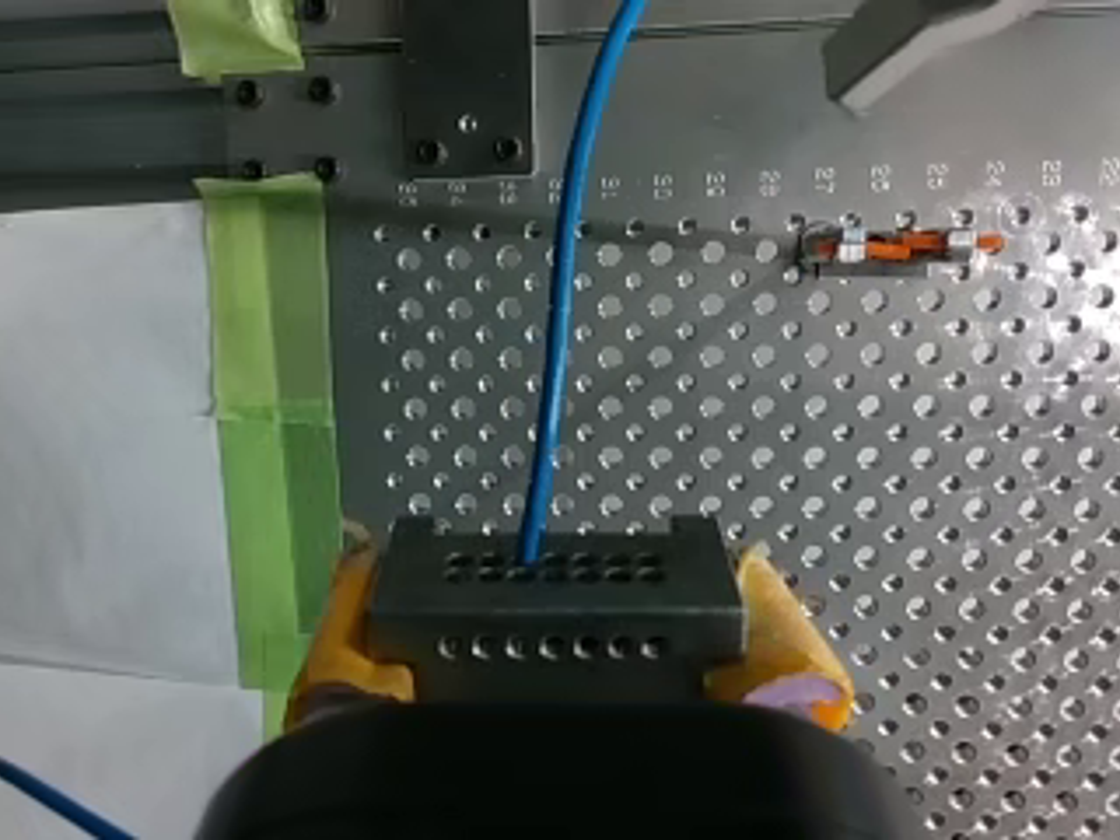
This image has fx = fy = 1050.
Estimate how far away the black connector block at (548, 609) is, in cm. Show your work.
True span ~ 4.2 cm
Opposite edges: (369, 609), (740, 609)
Span in pixels = 740 - 369 = 371 px
Distance = focal length * true span / span in pixels = 1050 * 4.2 / 371 = 11.9 cm
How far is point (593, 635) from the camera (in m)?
0.119
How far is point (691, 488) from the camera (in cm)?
42.2
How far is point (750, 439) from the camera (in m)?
0.415
